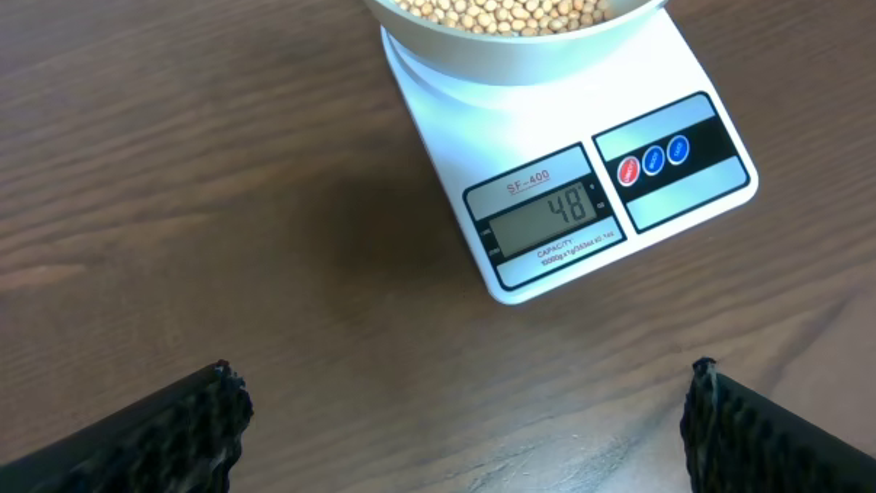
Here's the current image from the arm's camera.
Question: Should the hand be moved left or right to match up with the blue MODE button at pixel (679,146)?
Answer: Right, no doubt.

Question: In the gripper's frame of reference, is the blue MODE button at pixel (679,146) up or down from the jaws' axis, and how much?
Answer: About 6 mm up.

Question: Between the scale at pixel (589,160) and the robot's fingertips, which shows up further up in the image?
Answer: The scale at pixel (589,160) is further up in the image.

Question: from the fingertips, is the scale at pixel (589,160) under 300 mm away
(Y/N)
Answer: Y

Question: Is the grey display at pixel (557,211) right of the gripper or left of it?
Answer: Looks like right.

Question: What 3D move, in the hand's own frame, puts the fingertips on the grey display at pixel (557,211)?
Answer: Move 45 mm right, 22 mm down and 146 mm forward.

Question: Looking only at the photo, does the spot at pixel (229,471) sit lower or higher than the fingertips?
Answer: The spot at pixel (229,471) is lower in the photo.

